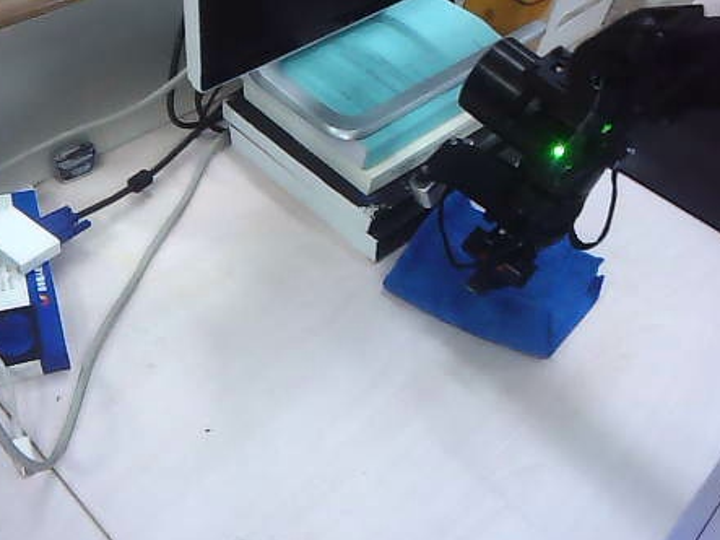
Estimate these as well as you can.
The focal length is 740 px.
Give an estimate of the distance between the surface at (179, 322) and the surface at (65, 347).
1. 18.0 centimeters 2. 4.9 centimeters 3. 9.4 centimeters
3. 9.4 centimeters
Work out whether the surface at (41, 374) or the surface at (420, 173) is the more distant one.
1. the surface at (41, 374) 2. the surface at (420, 173)
2. the surface at (420, 173)
What's the range from the camera to the surface at (207, 153)?
1. 75.9 centimeters 2. 46.1 centimeters
1. 75.9 centimeters
What distance is the surface at (60, 386) from the camera at?
1. 94.0 centimeters 2. 56.6 centimeters
2. 56.6 centimeters
The surface at (519, 277) from the surface at (41, 374), distance?
1. 19.5 centimeters 2. 38.5 centimeters
2. 38.5 centimeters
